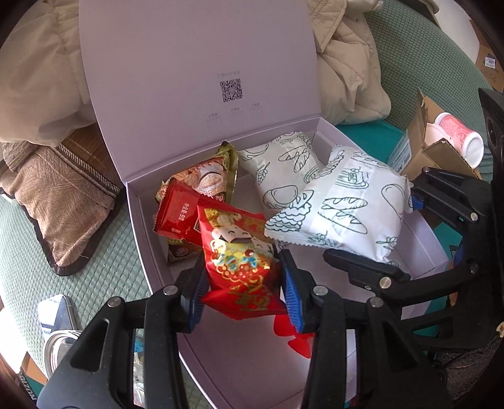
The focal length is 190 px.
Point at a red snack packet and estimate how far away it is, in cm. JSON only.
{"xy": [242, 266], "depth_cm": 9.1}
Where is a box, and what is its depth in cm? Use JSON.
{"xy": [163, 70], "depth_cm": 11.1}
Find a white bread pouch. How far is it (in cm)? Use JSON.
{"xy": [352, 208], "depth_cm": 9.3}
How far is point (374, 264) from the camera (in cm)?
8.8
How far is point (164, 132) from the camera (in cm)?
13.7
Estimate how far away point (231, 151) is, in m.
0.160
